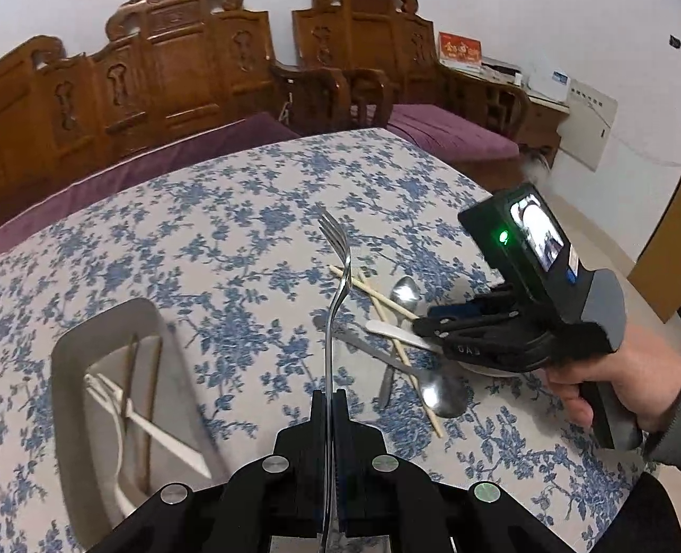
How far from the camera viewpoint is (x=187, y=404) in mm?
240

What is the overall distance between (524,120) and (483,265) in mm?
1046

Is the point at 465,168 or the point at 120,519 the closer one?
the point at 120,519

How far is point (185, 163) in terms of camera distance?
855 millimetres

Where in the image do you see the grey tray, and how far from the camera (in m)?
(65, 361), 0.220 m

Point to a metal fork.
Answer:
(329,347)

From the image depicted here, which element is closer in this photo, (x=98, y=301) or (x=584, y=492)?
(x=584, y=492)

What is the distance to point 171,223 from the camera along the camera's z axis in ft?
1.419

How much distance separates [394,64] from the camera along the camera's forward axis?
126.9cm

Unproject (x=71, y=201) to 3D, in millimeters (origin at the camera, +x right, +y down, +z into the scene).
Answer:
(-846, -275, 758)

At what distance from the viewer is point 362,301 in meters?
0.333

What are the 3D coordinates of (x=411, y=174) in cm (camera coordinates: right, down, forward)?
(12.6, -18.4, 55.4)

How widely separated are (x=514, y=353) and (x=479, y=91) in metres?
1.419

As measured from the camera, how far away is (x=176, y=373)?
261 millimetres

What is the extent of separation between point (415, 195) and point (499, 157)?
759 millimetres

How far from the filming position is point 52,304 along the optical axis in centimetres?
31.5

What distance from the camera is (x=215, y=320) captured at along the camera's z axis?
0.309 meters

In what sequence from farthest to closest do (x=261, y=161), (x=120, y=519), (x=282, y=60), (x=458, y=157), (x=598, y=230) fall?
(x=598, y=230), (x=282, y=60), (x=458, y=157), (x=261, y=161), (x=120, y=519)

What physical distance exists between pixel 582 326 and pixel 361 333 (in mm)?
202
